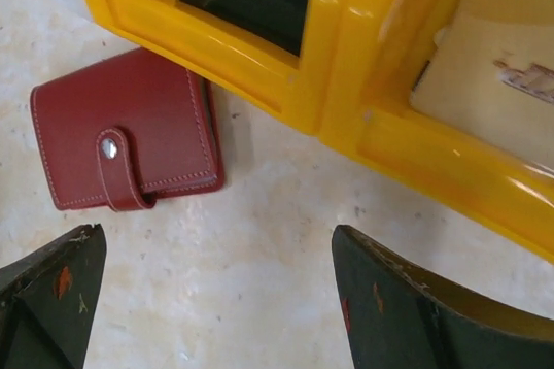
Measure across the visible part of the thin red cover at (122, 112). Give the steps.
Actual span ≈ 7.7 cm
Edge pixels: (109, 59), (145, 206)
Span in the image = √((145 − 109)² + (206 − 59)²) = 151 px
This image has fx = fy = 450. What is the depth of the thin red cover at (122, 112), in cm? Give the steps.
Distance from the camera = focal length × actual span / span in the image = 450 × 7.7 / 151 = 22.9 cm
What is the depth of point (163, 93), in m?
0.212
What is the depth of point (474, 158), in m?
0.135
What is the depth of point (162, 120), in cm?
21.3
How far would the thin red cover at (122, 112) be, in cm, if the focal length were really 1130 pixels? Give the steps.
Distance from the camera = focal length × actual span / span in the image = 1130 × 7.7 / 151 = 57.6 cm
